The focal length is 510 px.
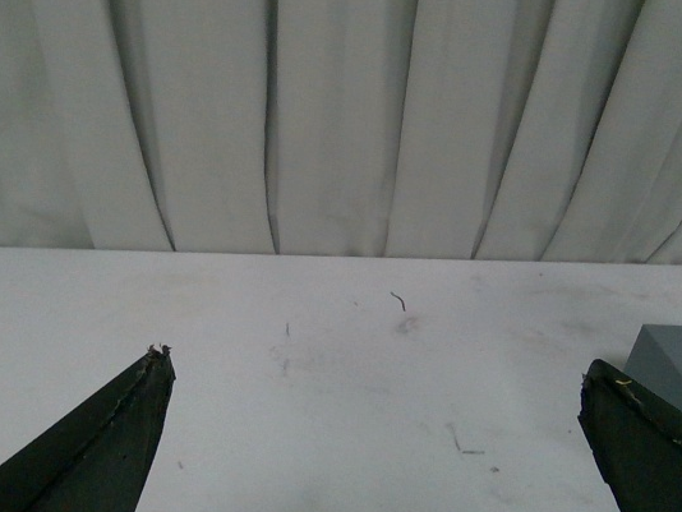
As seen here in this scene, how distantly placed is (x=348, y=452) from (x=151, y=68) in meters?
0.38

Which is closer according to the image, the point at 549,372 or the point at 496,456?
the point at 496,456

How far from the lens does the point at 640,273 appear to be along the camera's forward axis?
628 millimetres

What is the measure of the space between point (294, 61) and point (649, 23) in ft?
1.04

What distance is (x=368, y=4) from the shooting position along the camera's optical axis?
43.7cm

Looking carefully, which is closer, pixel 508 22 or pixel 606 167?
pixel 508 22

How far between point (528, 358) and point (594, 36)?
304mm

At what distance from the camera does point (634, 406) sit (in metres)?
0.09

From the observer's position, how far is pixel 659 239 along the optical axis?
2.033 feet

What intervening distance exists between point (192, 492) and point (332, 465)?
0.335ft

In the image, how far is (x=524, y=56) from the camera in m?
0.48

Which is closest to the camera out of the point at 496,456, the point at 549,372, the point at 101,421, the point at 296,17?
the point at 101,421

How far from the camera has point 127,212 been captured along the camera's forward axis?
569 mm

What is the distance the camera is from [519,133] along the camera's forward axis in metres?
0.52

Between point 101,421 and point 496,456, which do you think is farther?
point 496,456

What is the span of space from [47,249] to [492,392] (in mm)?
533

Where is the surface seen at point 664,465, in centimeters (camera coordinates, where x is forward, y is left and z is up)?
(7.9, -4.9, -3.2)

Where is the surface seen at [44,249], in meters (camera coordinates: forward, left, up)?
(0.611, 0.365, 0.008)

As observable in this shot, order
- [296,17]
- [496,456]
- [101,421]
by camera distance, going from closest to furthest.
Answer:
[101,421] → [496,456] → [296,17]

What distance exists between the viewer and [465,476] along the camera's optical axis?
0.38 meters

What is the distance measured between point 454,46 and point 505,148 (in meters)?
0.13

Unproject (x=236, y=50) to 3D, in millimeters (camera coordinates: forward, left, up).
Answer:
(457, 95, 187)

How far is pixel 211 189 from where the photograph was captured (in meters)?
0.55
